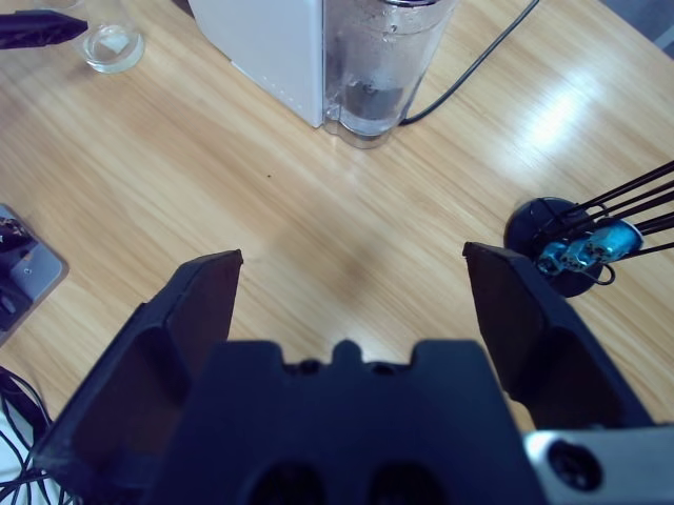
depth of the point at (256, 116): 34.2 centimeters
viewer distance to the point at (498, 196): 34.7 centimeters
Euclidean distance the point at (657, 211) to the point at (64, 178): 65.8 centimeters
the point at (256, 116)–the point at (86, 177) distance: 18.4 centimeters
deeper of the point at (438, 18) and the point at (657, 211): the point at (657, 211)
